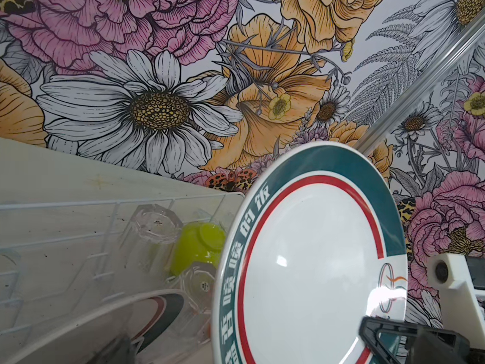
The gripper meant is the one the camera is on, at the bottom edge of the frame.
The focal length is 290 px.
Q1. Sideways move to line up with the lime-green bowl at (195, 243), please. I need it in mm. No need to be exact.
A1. left by 119 millimetres

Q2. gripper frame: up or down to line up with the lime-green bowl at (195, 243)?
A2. down

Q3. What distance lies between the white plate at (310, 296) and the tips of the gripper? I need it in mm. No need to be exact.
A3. 127 millimetres

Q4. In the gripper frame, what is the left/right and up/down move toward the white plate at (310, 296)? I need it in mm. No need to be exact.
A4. right by 28 millimetres; down by 77 millimetres

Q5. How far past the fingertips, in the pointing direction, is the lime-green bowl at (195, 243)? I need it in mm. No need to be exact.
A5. 302 millimetres

